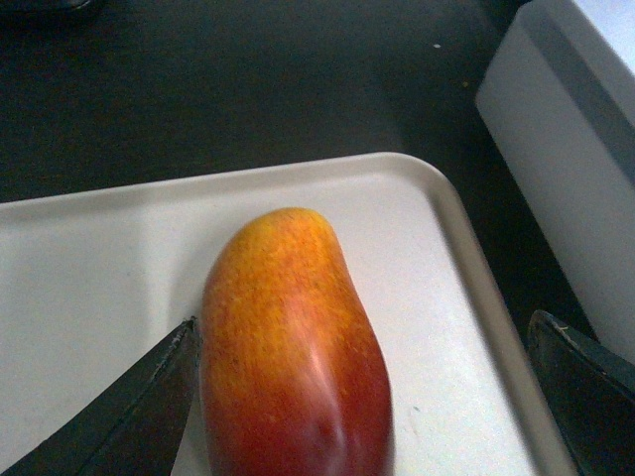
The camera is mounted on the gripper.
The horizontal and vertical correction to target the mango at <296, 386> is 0.017 m to the left and 0.017 m down.
